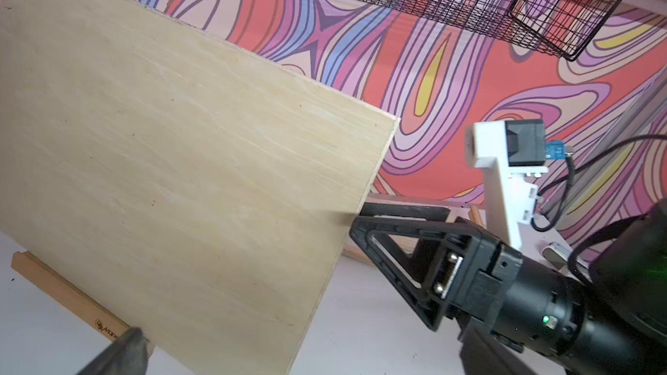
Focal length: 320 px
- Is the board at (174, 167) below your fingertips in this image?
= no
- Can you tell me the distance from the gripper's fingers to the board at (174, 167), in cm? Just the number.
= 23.3
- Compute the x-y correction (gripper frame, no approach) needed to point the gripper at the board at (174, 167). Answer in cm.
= 11.6 left; 4.6 down
